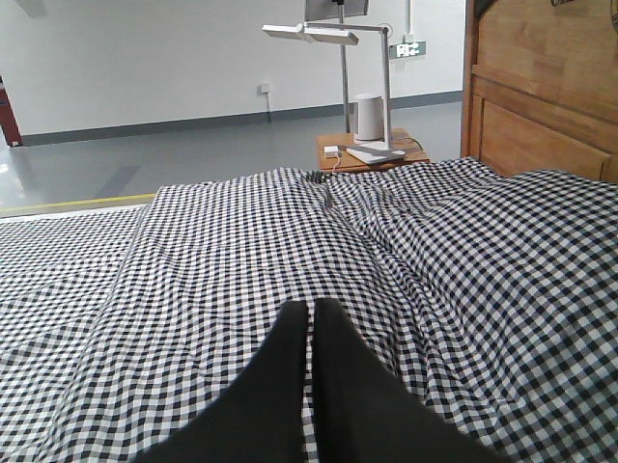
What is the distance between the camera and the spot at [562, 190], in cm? 84.1 centimeters.
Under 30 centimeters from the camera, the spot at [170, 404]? No.
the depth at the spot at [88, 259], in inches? 48.5 inches.
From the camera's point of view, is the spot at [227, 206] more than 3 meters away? No.
